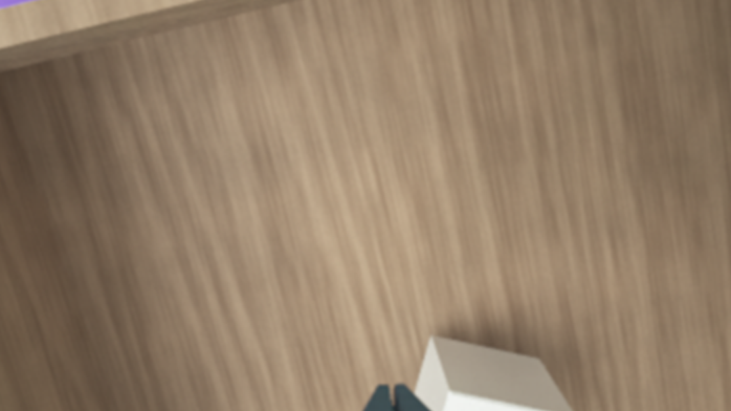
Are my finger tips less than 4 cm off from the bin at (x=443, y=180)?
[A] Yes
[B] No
[B]
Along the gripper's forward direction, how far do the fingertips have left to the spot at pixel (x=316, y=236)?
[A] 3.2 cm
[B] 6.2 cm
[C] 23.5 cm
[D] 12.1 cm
[B]
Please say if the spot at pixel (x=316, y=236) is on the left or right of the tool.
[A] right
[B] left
[B]
